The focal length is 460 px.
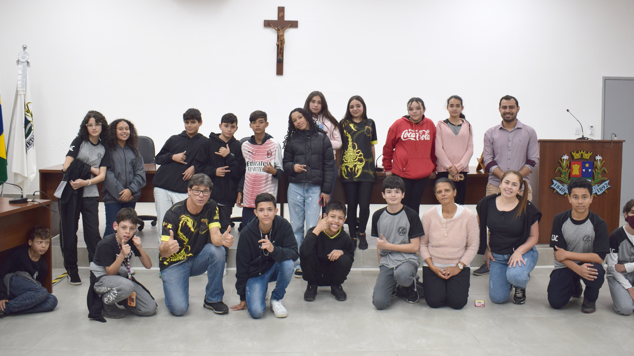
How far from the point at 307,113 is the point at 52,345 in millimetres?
2239

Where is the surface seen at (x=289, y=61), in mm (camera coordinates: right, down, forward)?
(-393, -1647, 6470)

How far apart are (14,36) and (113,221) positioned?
4.42 meters

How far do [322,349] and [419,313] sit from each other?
2.62 ft

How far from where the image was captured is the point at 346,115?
149 inches

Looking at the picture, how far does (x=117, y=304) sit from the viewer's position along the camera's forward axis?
2.86 metres

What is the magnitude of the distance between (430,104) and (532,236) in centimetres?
381

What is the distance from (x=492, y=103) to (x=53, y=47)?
623cm

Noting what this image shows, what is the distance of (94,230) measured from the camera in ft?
11.4

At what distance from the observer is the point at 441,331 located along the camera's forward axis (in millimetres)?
2557

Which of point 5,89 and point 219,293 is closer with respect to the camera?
point 219,293

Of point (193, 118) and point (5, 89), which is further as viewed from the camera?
point (5, 89)

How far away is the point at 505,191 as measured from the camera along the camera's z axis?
3.03 metres

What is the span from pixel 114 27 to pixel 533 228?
595cm

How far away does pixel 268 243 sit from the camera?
268 centimetres

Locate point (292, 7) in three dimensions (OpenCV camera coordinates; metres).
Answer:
(-0.35, -2.39, 6.43)

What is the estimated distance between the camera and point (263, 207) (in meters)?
2.73

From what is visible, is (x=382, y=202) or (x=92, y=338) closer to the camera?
(x=92, y=338)

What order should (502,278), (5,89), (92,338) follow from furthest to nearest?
(5,89) → (502,278) → (92,338)

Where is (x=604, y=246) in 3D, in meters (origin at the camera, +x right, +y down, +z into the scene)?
(1.80, 0.43, 2.82)

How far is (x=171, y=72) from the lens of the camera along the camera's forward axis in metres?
6.45

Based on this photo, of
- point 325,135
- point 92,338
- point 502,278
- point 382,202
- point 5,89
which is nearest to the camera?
point 92,338

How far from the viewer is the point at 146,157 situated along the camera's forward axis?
5165mm
